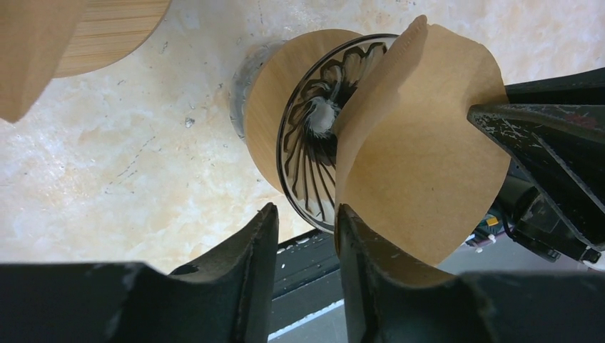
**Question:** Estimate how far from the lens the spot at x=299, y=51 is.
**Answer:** 7 inches

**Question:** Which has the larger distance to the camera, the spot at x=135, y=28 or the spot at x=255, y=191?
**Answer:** the spot at x=255, y=191

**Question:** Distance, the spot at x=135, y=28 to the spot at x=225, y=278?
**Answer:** 5 inches

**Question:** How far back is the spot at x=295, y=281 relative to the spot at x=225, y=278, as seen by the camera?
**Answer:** 13 inches

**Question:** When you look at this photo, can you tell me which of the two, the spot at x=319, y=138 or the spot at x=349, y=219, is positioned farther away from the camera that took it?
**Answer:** the spot at x=319, y=138

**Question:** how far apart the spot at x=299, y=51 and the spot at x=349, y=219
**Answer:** 5 inches

